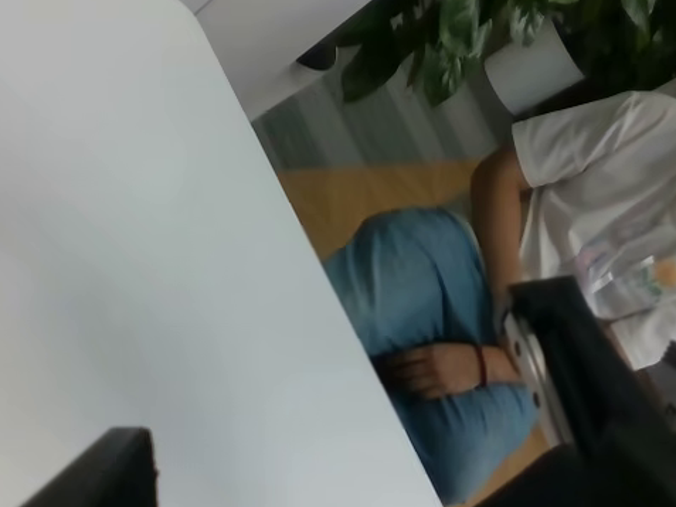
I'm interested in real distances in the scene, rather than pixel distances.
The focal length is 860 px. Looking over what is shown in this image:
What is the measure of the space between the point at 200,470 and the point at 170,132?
0.268 meters

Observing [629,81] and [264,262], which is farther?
[629,81]

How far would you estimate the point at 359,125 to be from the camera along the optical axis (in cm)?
262.7

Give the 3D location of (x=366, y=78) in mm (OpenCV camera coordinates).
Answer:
(53, -329, 1626)

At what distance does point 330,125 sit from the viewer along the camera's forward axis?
97.40 inches

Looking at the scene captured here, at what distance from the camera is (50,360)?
1.556 feet

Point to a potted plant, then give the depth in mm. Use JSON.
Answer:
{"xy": [527, 2], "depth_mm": 1446}

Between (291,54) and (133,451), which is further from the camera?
(291,54)

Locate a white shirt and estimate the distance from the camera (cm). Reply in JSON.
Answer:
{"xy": [627, 213], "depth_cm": 129.0}

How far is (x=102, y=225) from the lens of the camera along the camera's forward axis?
556 mm

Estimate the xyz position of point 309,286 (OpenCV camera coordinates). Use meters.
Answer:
(-0.024, 0.028, 0.720)

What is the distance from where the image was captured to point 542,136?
1377 mm

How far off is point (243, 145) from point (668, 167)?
0.768m

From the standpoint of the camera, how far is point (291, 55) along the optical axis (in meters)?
1.061

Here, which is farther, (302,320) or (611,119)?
(611,119)

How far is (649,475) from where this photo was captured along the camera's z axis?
9.7 cm

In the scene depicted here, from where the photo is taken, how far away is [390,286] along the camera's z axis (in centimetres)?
127.9

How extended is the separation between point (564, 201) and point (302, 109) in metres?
1.175

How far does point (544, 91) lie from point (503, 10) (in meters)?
2.245
